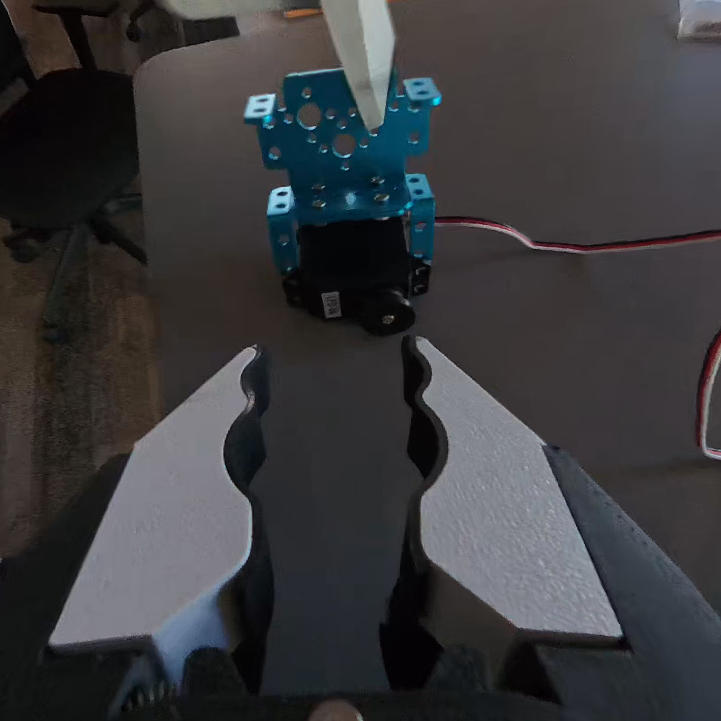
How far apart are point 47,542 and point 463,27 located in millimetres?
332

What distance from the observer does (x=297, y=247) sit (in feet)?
0.59

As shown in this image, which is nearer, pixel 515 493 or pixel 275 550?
pixel 515 493

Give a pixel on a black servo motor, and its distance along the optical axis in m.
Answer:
[353, 271], 0.175 m

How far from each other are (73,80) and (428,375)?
5.456 ft

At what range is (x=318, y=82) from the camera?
161 millimetres

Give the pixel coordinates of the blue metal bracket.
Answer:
[343, 156]

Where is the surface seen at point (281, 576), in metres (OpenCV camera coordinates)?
(-0.025, 0.067, 0.148)

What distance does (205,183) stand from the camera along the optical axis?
9.52 inches

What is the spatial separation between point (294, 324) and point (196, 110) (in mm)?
154

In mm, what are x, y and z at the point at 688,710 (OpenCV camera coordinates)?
(37, 39, 55)

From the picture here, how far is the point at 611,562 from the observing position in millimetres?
72

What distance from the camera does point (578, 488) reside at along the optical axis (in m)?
0.09

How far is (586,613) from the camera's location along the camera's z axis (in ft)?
0.21

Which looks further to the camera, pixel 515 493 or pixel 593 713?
pixel 515 493

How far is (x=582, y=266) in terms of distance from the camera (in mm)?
205

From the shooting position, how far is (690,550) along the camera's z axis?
0.15 meters

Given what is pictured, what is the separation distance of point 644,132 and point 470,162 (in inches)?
3.28
